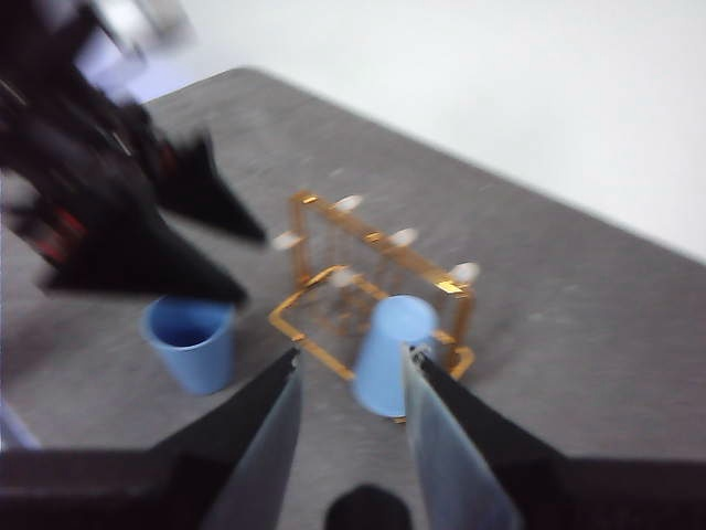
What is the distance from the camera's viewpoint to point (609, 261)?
0.74 meters

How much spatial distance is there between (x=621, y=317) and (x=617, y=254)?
12.6cm

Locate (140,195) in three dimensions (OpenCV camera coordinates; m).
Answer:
(-0.107, -0.033, 0.242)

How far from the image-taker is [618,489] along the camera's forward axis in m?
0.06

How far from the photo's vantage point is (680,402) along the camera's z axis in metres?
0.58

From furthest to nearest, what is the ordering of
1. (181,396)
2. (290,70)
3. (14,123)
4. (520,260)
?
1. (290,70)
2. (520,260)
3. (181,396)
4. (14,123)

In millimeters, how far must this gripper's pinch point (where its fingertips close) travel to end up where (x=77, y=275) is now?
177

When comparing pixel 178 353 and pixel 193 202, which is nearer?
pixel 193 202

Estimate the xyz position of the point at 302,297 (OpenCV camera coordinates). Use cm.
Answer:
(-7.8, 4.5, 65.8)

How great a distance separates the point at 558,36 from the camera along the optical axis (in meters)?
0.69

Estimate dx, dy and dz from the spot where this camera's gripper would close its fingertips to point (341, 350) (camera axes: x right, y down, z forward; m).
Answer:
(-0.025, 0.080, 0.470)

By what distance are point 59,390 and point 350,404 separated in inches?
12.47

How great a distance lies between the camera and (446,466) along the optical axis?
0.318ft

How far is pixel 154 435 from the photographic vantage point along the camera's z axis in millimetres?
516

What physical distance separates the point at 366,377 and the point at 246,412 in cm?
40.8

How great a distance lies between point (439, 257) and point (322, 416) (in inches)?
11.66

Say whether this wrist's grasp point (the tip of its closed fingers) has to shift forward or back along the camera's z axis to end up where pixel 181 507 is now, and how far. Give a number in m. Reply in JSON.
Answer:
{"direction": "back", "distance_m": 0.077}

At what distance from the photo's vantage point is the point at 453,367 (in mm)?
591

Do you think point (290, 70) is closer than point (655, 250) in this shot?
No

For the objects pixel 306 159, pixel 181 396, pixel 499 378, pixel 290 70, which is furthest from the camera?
pixel 290 70

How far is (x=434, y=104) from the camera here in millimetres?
883

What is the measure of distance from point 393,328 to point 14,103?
1.051 ft

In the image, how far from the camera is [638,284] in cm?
70.7

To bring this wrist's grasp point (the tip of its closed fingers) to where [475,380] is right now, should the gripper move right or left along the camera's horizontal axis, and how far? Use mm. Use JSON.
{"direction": "right", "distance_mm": 134}

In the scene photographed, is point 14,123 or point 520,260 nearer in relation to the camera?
point 14,123

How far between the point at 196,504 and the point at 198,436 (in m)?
0.02

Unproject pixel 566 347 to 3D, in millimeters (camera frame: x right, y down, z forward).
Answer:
(256, 105, 626)
